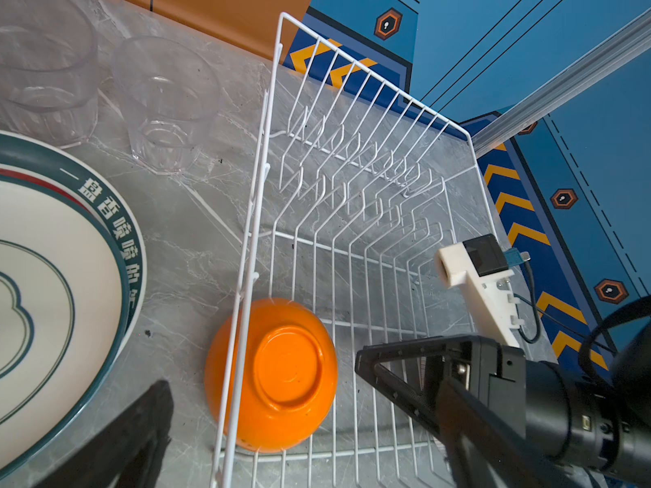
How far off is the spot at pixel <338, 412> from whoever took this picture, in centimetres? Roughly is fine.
29 centimetres
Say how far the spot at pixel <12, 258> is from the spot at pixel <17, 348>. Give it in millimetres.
57 millimetres
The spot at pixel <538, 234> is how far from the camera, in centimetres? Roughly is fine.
69 centimetres
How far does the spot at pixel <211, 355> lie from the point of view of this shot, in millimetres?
213 millimetres
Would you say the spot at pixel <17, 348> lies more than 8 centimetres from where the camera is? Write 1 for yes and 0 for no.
1
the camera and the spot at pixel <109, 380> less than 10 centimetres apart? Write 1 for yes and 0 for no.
0
